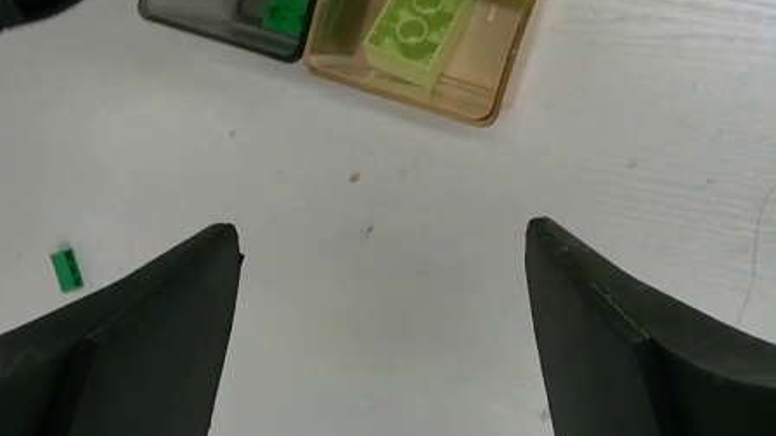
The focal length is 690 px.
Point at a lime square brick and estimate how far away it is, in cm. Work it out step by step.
Position in the image: (411, 42)
Endpoints: (387, 4), (456, 43)
Size in the image = sqrt((456 - 387)^2 + (43 - 4)^2) = 79 px
Actual size ≈ 3.6 cm
Depth = focal length * actual size / size in the image = 690 * 3.6 / 79 = 31.4 cm
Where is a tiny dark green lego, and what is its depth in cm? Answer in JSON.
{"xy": [64, 263], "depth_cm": 38.5}
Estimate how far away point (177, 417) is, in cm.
10.9
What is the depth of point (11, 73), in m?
0.393
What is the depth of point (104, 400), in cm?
8.3
